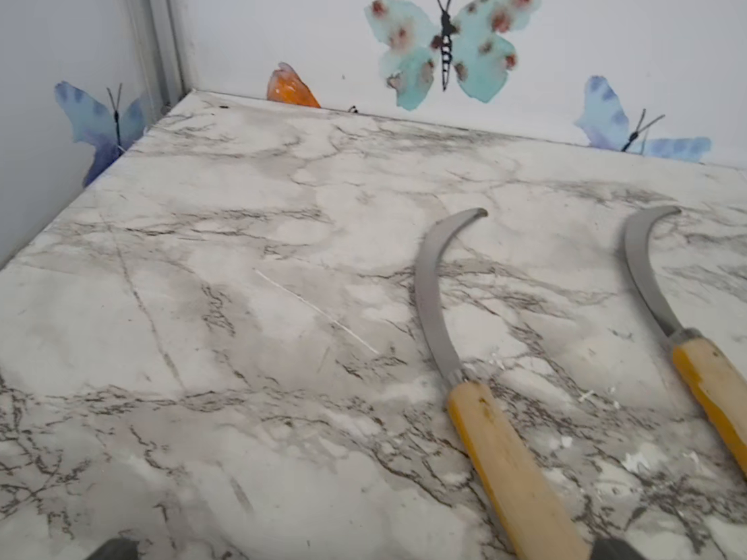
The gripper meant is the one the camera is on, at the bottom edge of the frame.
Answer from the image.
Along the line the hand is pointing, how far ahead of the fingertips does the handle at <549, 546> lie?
About 4.2 cm.

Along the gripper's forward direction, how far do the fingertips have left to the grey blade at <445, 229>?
23.7 cm.

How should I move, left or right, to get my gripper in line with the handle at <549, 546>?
Right for the handle at <549, 546>.

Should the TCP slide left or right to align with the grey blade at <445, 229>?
Right, I think.

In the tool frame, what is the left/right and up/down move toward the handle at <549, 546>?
Move 6.7 cm to the right and 5.4 cm down.

